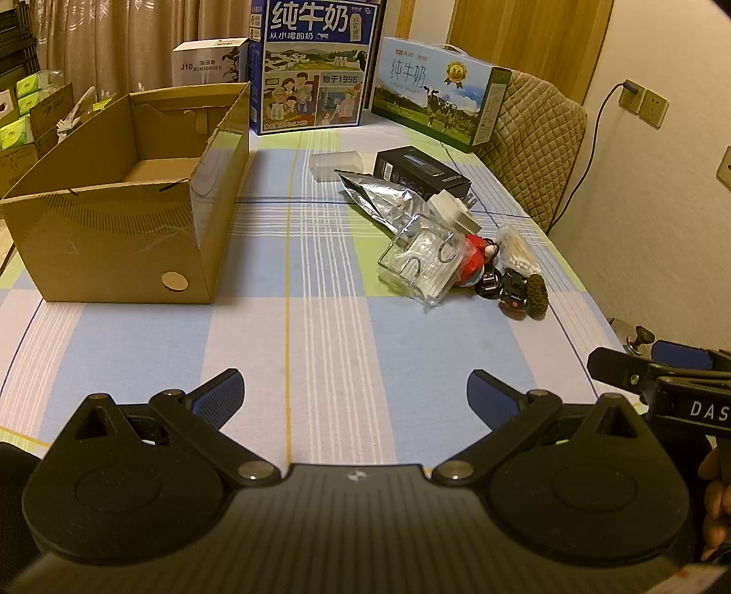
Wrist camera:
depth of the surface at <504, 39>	653mm
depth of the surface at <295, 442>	224mm
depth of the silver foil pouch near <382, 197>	417mm
